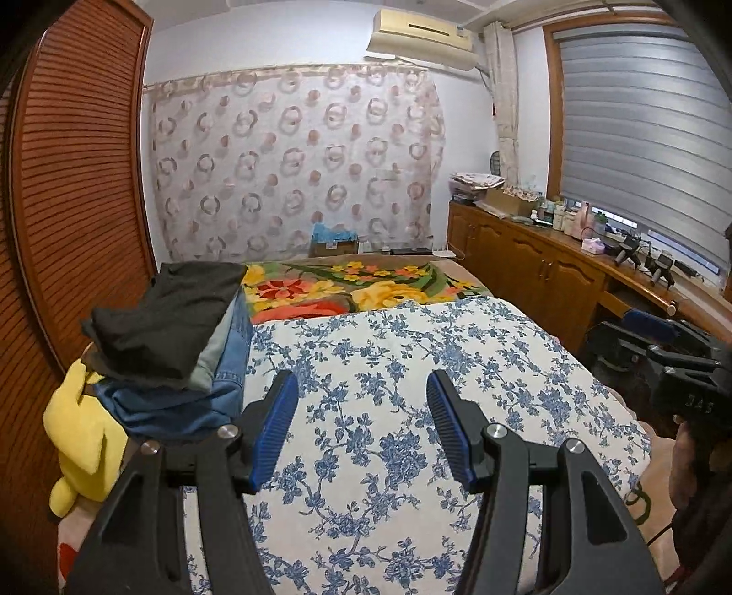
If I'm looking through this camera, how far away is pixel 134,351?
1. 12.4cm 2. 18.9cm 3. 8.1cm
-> 2
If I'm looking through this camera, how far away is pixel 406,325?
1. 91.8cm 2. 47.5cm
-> 2
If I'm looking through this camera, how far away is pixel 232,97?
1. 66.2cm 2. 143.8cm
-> 2
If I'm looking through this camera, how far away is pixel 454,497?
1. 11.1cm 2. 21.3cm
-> 2
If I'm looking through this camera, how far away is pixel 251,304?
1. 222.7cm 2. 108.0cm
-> 2
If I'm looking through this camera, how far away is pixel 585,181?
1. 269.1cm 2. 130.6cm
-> 2
